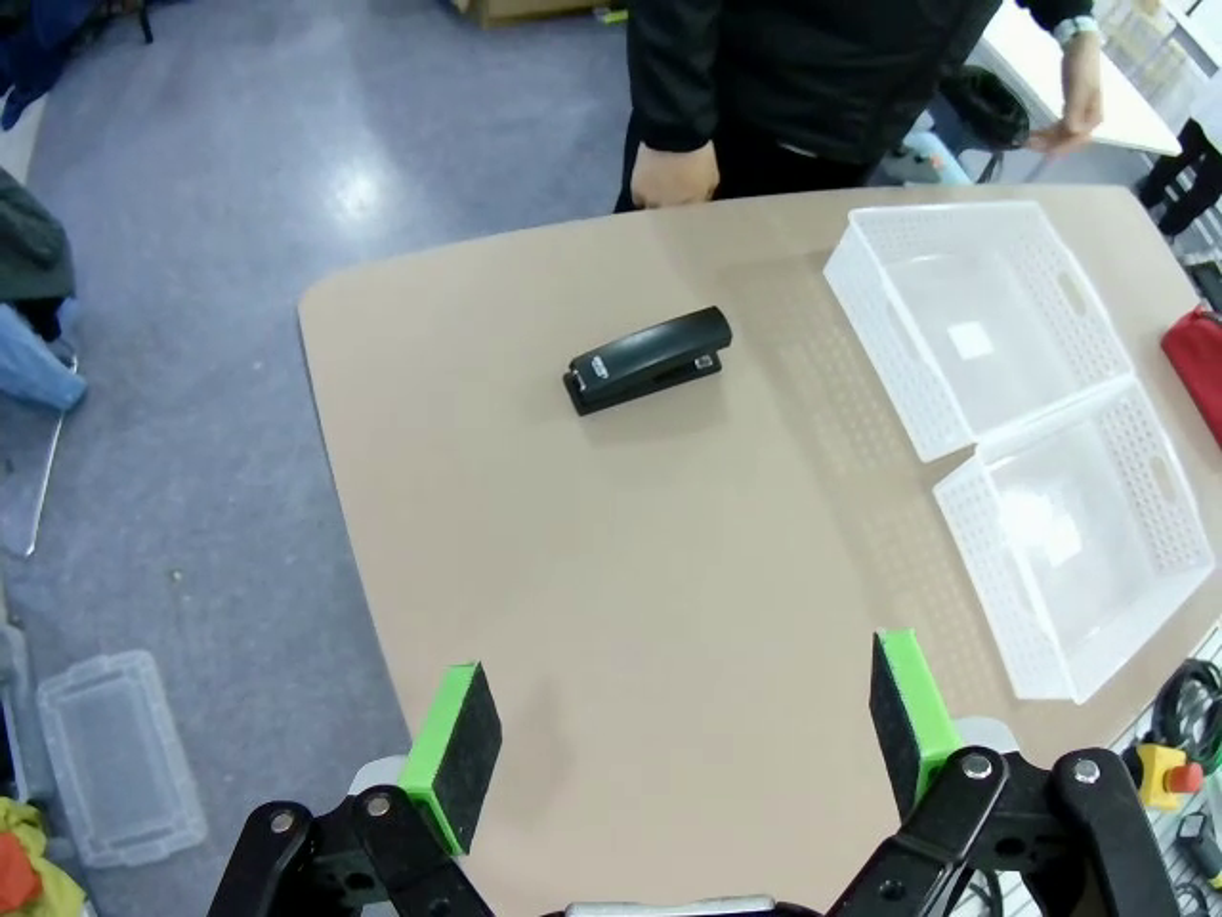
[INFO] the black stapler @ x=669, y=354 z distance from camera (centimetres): 46
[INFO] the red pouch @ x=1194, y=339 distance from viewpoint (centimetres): 66
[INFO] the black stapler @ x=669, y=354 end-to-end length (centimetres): 12
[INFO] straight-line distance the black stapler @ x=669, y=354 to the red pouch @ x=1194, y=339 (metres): 0.74
